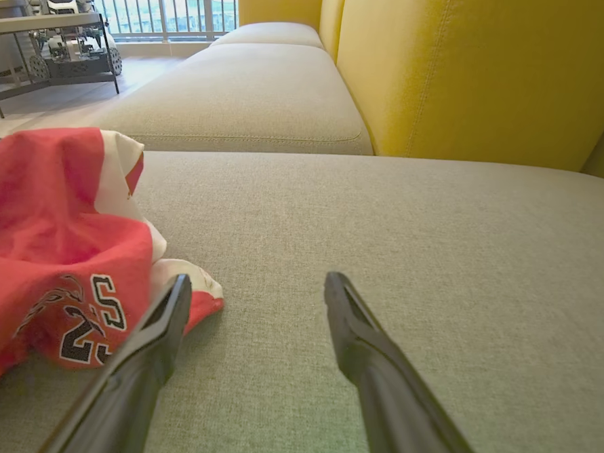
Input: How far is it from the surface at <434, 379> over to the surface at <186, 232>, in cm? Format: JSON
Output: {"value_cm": 18.8}
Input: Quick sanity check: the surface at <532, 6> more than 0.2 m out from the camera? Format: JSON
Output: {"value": true}
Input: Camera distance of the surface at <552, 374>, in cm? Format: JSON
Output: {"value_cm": 18.4}
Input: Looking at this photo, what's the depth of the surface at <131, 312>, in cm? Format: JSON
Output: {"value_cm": 13.4}
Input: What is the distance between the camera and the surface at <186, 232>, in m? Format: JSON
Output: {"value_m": 0.249}
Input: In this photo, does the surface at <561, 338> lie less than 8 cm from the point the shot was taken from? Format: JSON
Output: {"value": false}
